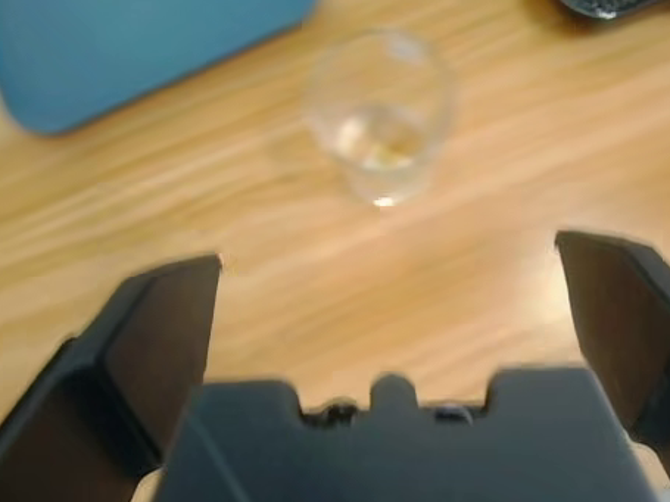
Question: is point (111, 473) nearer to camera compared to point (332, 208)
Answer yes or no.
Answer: yes

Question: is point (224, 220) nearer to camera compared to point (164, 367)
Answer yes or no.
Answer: no

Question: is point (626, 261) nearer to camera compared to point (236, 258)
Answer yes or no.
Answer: yes

